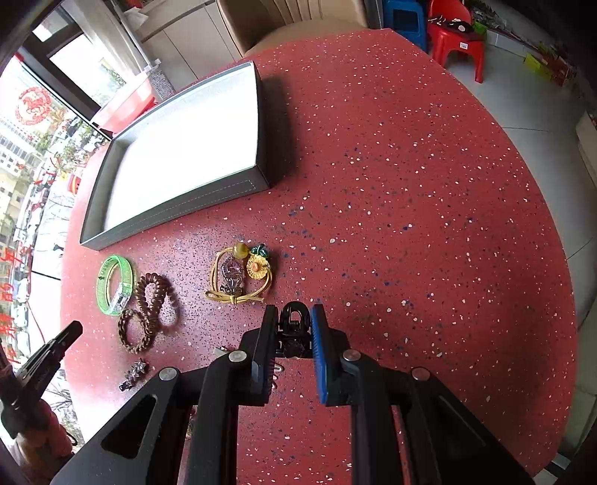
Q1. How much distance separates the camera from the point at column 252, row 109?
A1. Approximately 23.9 centimetres

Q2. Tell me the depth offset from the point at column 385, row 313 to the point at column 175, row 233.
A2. Approximately 6.6 centimetres

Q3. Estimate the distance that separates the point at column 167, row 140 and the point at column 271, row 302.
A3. Approximately 27.9 centimetres

